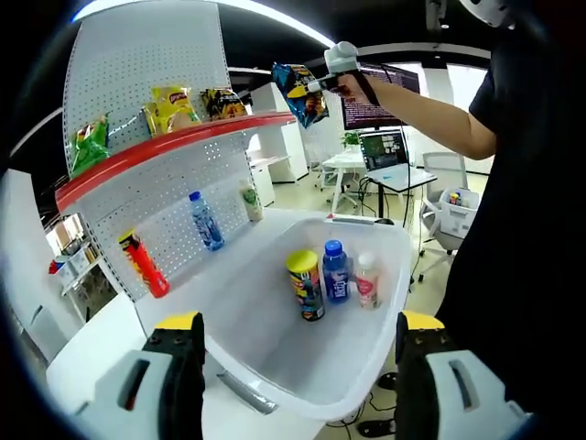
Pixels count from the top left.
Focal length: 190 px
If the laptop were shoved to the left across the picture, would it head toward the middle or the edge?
The middle

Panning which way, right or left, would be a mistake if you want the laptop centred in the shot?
Left

